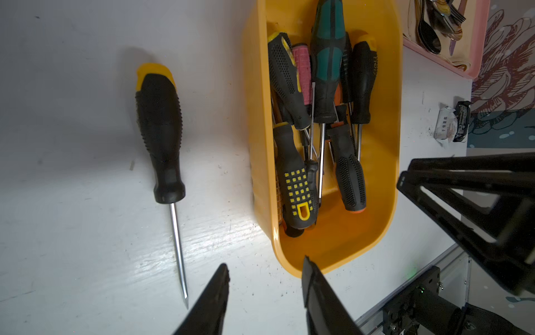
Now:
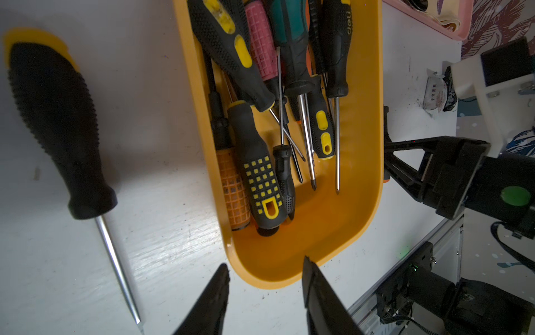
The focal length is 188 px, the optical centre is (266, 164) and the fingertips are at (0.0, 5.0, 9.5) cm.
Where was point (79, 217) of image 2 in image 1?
[160, 202]
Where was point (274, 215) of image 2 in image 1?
[306, 217]
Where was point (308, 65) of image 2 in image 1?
[337, 95]
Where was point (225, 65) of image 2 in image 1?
[286, 89]
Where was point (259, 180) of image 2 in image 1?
[296, 187]
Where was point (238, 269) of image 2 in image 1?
[281, 260]
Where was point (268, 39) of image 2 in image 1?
[307, 75]
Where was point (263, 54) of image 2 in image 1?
[303, 85]
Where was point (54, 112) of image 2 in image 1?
[161, 122]
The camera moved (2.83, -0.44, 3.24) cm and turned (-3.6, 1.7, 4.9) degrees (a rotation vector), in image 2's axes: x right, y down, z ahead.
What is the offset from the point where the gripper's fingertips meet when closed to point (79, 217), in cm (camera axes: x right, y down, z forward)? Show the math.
Match in image 1: (160, 202)
Lens distortion: small
Corrected for the turn = (160, 202) rotated by (3.6, -1.7, -4.9) degrees = (157, 200)
Parallax in x = 157 − 79 = 78 px
Pixels from centre = 157 − 266 = -109 px
Depth = (focal length × move right − pixels from centre × move ahead) ÷ parallax = (188 × 2.83 − (-109) × 3.24) ÷ 78 = (532.04 − (-353.16)) ÷ 78 = 885.2 ÷ 78 = 11.3 cm
Right of the camera ≈ -11.3 cm
Down from the camera ≈ 3.0 cm
From the fingertips = (right, down, depth) − fingertips = (-11.3, 3.0, 11.3) − (0.0, 5.0, 9.5) = (-11.3, -2.0, 1.8) cm
Between the fingers? no
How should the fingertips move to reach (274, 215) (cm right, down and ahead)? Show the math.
Match in image 1: (306, 217)
Lens distortion: small
Corrected for the turn = (306, 217) rotated by (3.6, -1.7, -4.9) degrees = (303, 201)
Parallax in x = 303 − 274 = 29 px
Pixels from centre = 303 − 266 = 37 px
Depth = (focal length × move right − pixels from centre × move ahead) ÷ parallax = (188 × 2.83 − 37 × 3.24) ÷ 29 = (532.04 − 119.88) ÷ 29 = 412.16 ÷ 29 = 14.2 cm
Right of the camera ≈ 0.6 cm
Down from the camera ≈ 3.6 cm
From the fingertips = (right, down, depth) − fingertips = (0.6, 3.6, 14.2) − (0.0, 5.0, 9.5) = (0.6, -1.4, 4.7) cm
Between the fingers? no
